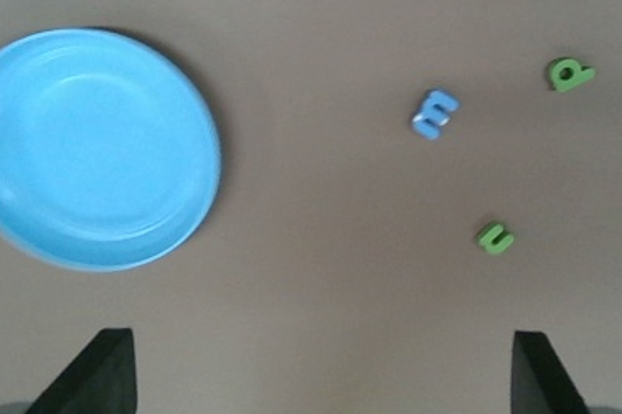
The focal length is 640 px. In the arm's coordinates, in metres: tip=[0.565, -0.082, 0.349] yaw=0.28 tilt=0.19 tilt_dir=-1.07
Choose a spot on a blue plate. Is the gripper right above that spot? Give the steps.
Blue plate: at (84, 142)
Where the gripper would land: (329, 81)
Error right in the image ≈ -0.198 m
Error up in the image ≈ -0.043 m
Image right, in the arm's axes = (cos(yaw), sin(yaw)) = (cos(0.28), sin(0.28)) = (0.961, 0.276)
Image up, in the arm's axes = (-sin(yaw), cos(yaw)) = (-0.276, 0.961)
Move = error right × image right + error up × image up = -0.198 × (0.961, 0.276) + (-0.043) × (-0.276, 0.961) = (-0.178, -0.096) m
Target = tip + move = (0.565, -0.082) + (-0.178, -0.096) = (0.387, -0.178) m
Distance to move = √((-0.178)² + (-0.096)²) = 0.202 m
Lined up (within 0.02 m)? 0.202 ≥ 0.02, so no
